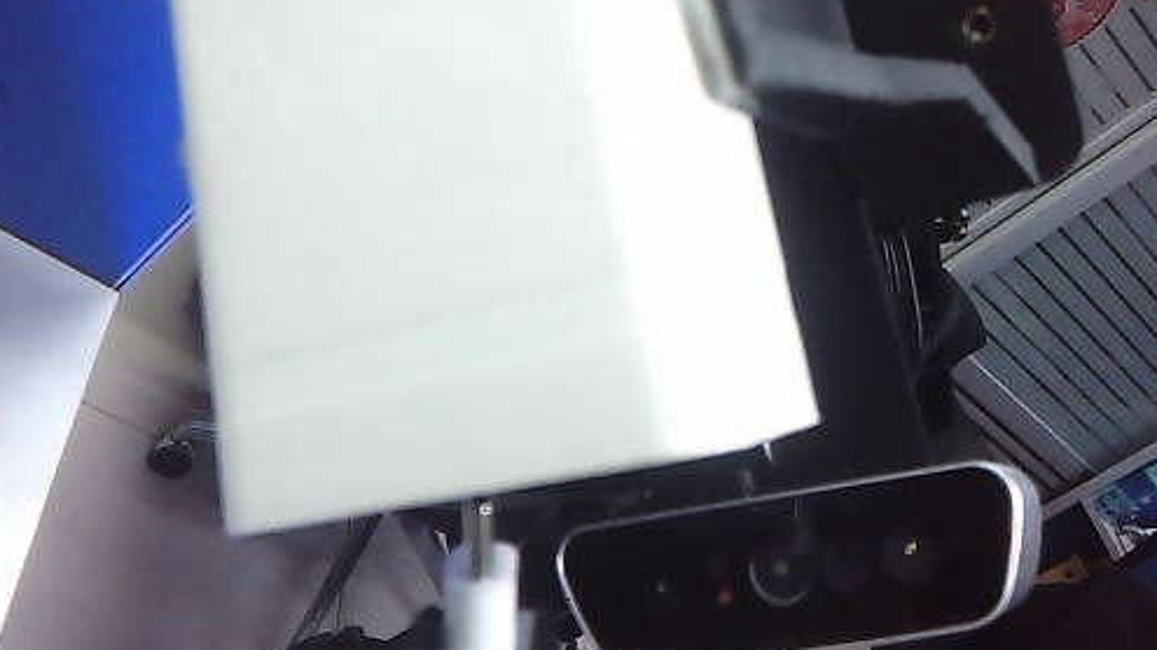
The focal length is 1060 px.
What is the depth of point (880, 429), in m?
0.172
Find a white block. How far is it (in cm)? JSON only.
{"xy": [496, 267], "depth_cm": 7.3}
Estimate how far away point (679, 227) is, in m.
0.077
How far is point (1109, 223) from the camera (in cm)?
261.3
